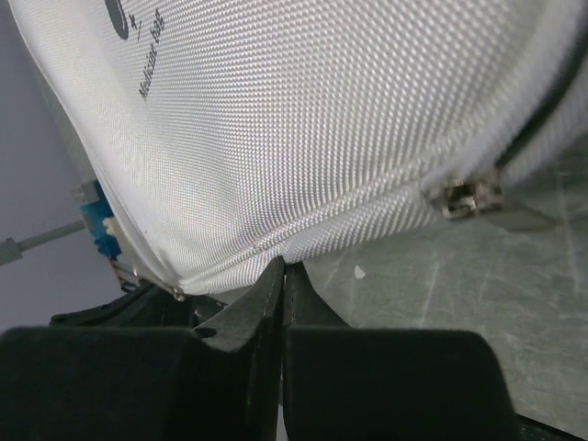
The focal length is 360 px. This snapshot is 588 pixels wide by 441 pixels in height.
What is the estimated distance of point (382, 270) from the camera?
0.714ft

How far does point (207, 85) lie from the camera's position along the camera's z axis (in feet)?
0.394

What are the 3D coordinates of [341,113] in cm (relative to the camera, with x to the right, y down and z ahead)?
(1.1, -2.8, 9.5)

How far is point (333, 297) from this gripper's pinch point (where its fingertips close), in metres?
0.125

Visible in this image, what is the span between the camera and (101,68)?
16.4 centimetres

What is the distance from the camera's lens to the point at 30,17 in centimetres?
18.1

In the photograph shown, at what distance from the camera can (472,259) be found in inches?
6.76

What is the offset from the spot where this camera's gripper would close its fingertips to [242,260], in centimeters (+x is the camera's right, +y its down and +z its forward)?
(-1.9, -0.1, 0.0)

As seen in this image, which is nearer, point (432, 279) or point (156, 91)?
point (156, 91)

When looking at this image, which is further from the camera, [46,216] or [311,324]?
[46,216]

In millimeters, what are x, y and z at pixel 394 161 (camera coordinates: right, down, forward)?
(24, -15, 94)

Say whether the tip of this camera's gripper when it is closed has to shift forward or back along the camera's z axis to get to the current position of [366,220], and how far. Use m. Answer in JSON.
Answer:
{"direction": "back", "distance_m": 0.045}

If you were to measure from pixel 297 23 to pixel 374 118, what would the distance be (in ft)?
0.106

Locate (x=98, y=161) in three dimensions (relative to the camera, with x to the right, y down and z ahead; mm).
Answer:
(-117, -33, 207)

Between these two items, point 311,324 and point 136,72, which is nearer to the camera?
point 311,324

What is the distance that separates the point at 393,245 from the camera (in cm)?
20.4

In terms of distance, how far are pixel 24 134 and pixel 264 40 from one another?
785mm

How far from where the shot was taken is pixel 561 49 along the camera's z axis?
7.5cm

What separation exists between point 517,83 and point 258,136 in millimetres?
71

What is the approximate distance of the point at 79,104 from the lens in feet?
0.630

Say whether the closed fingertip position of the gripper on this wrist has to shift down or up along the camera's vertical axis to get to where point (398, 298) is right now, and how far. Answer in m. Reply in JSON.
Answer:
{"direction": "down", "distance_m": 0.029}

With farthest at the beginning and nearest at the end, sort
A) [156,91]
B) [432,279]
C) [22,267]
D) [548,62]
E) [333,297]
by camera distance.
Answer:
[22,267] → [333,297] → [432,279] → [156,91] → [548,62]

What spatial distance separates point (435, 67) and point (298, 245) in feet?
0.226

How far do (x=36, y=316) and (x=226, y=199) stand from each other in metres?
0.779

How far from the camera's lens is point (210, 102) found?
4.81 inches

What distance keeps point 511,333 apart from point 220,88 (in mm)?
170

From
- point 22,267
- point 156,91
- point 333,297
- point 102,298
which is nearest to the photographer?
point 156,91
